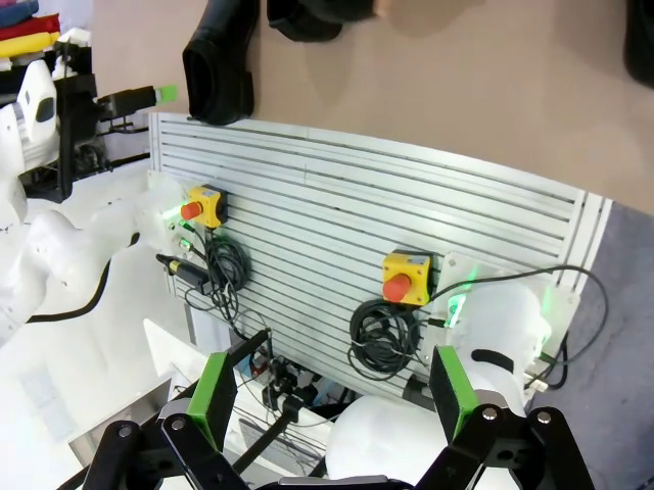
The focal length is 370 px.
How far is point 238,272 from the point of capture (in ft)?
2.885

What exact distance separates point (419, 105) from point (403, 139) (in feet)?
0.157

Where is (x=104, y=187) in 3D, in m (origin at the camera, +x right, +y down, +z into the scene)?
(-0.729, -0.218, 1.062)

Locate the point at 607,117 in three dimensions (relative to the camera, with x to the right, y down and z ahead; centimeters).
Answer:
(30.1, -14.5, 29.7)

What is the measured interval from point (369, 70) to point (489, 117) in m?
0.159

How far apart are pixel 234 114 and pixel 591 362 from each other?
1.541 m

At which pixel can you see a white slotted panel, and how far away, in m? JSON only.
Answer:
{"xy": [337, 204], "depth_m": 0.688}

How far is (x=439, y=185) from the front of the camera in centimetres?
57.0

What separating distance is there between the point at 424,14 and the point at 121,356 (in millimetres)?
2072

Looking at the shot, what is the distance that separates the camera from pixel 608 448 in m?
1.245

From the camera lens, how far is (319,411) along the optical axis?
864 mm

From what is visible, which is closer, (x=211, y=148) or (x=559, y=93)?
(x=559, y=93)

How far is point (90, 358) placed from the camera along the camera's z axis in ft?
5.297

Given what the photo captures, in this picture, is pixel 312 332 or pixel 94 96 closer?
pixel 94 96

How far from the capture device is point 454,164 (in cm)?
54.5

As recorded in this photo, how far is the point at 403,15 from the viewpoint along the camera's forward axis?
371 millimetres

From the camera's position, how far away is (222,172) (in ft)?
2.690

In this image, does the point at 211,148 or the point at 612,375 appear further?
the point at 612,375
